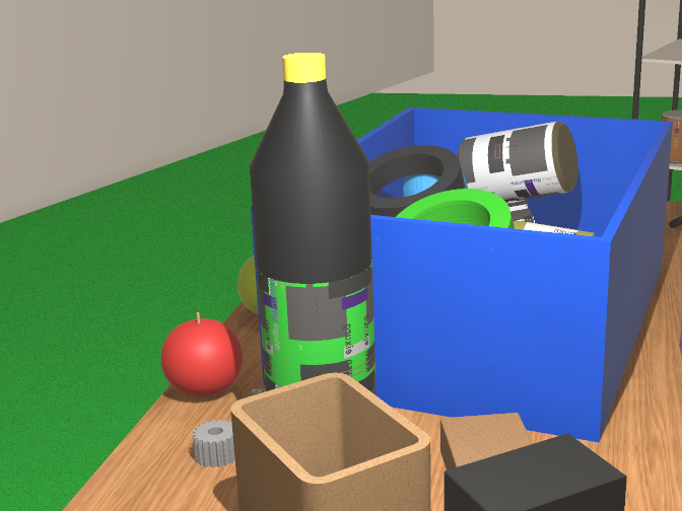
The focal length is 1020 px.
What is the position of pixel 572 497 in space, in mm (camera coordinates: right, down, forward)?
(132, 137, 576)

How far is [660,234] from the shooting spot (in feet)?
3.583

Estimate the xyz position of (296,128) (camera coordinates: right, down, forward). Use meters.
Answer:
(-0.031, -0.089, 0.711)

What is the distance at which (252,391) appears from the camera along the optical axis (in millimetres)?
897

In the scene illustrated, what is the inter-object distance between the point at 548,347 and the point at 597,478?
21.6 cm

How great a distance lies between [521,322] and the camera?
79.8 centimetres

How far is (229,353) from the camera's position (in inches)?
34.67

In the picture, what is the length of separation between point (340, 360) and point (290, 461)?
0.138 m

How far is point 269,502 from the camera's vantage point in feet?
2.192

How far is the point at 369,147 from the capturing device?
1.078m

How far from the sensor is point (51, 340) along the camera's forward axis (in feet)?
8.896

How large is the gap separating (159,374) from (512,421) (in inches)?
71.43

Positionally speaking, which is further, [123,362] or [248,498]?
[123,362]

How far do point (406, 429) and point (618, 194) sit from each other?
567 millimetres

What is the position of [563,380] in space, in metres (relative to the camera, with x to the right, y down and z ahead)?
(0.176, 0.099, 0.801)

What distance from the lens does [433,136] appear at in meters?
1.196

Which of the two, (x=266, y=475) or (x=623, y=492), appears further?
(x=266, y=475)

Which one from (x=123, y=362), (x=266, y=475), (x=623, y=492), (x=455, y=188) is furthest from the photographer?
(x=123, y=362)

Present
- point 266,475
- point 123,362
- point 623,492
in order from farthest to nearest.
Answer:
point 123,362 > point 266,475 > point 623,492

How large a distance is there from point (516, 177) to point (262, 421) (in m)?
0.441

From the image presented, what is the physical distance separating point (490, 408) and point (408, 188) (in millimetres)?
280

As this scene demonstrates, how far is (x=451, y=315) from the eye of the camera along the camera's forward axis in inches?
32.32
